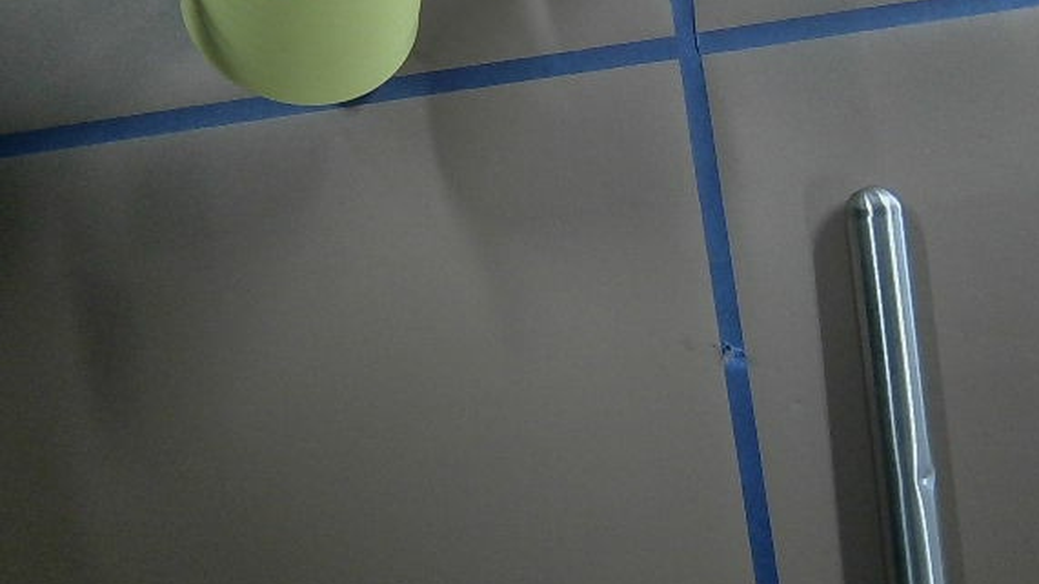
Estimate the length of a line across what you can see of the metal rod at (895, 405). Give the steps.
Physical size ≈ 1.9 cm
Edges: (876, 408), (923, 402)
Apparent size = sqrt((923 - 876)^2 + (408 - 402)^2) = 47 px
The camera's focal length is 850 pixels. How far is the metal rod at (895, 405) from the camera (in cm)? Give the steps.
Depth = focal length * physical size / apparent size = 850 * 1.9 / 47 = 34.4 cm
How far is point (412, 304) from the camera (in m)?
0.360
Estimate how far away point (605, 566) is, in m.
0.360
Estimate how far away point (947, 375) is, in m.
0.360
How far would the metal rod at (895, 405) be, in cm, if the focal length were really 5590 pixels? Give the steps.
Depth = focal length * physical size / apparent size = 5590 * 1.9 / 47 = 226.0 cm
